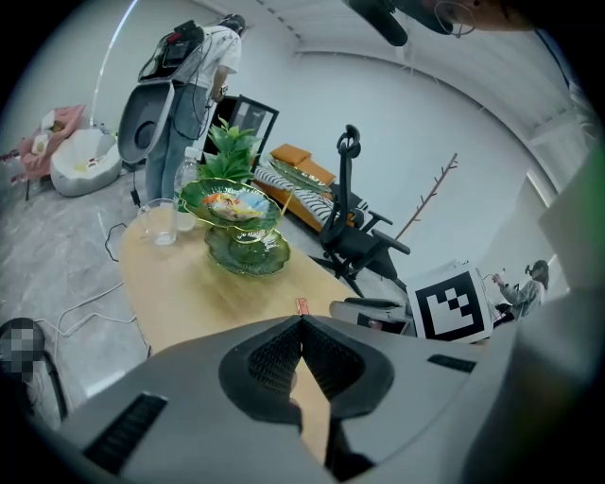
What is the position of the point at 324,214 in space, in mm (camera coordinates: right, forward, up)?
(251, 1457, 298)

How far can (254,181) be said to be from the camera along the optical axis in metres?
1.876

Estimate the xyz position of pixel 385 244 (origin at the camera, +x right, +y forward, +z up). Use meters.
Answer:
(0.457, 0.706, -0.009)

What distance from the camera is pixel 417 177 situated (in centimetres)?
134.1

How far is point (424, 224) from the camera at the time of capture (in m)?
1.411

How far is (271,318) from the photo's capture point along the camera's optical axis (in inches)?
11.57

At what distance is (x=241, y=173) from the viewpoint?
36.6 centimetres

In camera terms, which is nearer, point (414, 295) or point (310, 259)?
point (414, 295)

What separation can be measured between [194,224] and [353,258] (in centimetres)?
84.8

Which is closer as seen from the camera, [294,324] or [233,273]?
[294,324]

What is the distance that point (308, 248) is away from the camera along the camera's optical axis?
4.964ft

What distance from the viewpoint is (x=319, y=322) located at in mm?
91

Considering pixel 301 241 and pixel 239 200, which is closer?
pixel 239 200

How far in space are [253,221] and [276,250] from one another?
230 millimetres

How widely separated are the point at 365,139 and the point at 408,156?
1.956 ft

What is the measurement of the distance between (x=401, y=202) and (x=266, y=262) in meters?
1.844

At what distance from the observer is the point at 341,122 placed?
1.621 m
